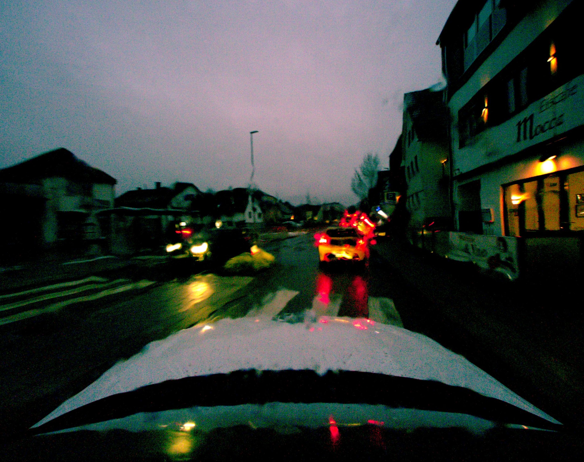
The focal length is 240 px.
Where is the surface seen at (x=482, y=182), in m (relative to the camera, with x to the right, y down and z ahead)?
(7.41, -1.88, 9.38)

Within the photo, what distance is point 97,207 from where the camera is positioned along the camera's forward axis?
871 inches

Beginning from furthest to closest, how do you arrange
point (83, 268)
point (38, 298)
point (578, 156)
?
point (83, 268)
point (578, 156)
point (38, 298)

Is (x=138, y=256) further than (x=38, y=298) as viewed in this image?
Yes

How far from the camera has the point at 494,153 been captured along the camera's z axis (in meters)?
8.62

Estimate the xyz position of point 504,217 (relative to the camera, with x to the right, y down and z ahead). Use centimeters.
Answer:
(740, -45, 844)

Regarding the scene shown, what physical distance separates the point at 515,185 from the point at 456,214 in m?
3.52

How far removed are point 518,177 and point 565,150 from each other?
5.41 ft

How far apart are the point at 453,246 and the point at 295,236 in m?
18.8

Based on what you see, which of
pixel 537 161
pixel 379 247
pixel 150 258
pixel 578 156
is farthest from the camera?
pixel 379 247

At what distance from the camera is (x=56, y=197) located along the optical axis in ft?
63.6

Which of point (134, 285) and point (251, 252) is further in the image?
point (251, 252)

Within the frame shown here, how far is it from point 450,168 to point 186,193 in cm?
3256

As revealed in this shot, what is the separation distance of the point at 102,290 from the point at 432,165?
18.8m

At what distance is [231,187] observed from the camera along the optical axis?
5243 centimetres

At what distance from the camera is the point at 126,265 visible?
888cm

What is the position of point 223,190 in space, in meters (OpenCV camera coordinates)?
(-15.69, -9.08, 53.43)

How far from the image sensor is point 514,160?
302 inches

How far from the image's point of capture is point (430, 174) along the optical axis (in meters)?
16.5

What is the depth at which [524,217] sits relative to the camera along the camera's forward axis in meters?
7.66

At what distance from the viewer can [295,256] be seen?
11.2 meters

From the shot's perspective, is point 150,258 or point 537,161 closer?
point 537,161

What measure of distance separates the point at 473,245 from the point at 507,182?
3936 millimetres
